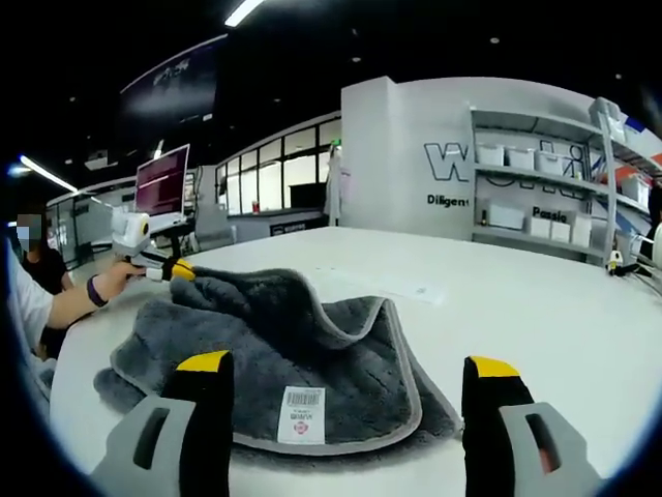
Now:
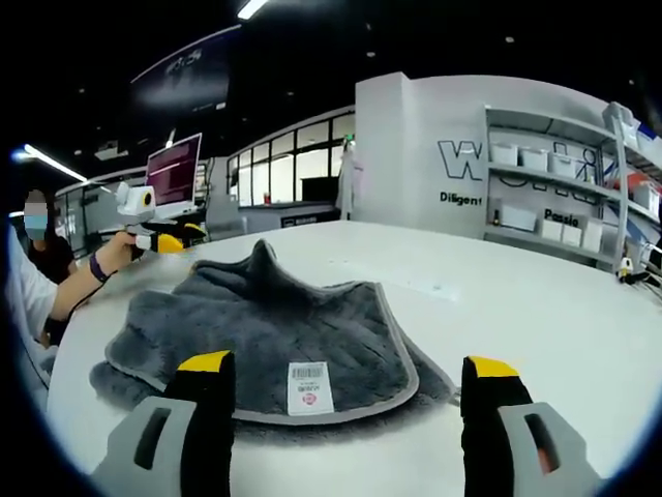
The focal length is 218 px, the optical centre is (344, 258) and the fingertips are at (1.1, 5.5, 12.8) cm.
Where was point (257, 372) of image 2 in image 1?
[252, 393]
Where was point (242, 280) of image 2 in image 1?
[242, 294]
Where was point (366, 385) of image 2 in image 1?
[363, 418]
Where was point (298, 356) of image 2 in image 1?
[296, 380]
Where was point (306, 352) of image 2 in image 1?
[305, 376]
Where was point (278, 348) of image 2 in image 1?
[277, 369]
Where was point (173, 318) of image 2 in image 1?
[176, 330]
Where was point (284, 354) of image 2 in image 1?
[283, 376]
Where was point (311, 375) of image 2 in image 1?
[307, 402]
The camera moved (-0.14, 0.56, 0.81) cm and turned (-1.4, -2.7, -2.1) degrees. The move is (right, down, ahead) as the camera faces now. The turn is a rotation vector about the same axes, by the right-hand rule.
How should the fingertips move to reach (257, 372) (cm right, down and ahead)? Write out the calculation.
Same point in image 1: (252, 393)
Lens distortion: too large to triangulate
Depth ≈ 14.5 cm
Right of the camera ≈ -6.9 cm
Down from the camera ≈ 9.0 cm
From the fingertips = (right, down, depth) - fingertips = (-6.9, 9.0, 14.5) - (1.1, 5.5, 12.8) = (-8.0, 3.5, 1.7) cm
Between the fingers? no
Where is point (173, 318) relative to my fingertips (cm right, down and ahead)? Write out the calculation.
Same point in image 1: (176, 330)
Lens distortion: too large to triangulate
Depth ≈ 17.9 cm
Right of the camera ≈ -18.9 cm
Down from the camera ≈ 6.6 cm
From the fingertips = (right, down, depth) - fingertips = (-18.9, 6.6, 17.9) - (1.1, 5.5, 12.8) = (-20.0, 1.1, 5.1) cm
Between the fingers? no
